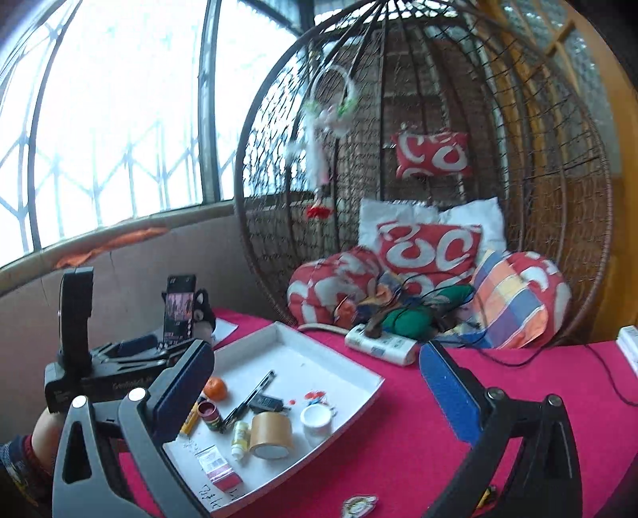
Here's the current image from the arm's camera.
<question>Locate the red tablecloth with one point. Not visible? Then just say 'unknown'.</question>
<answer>column 405, row 425</answer>
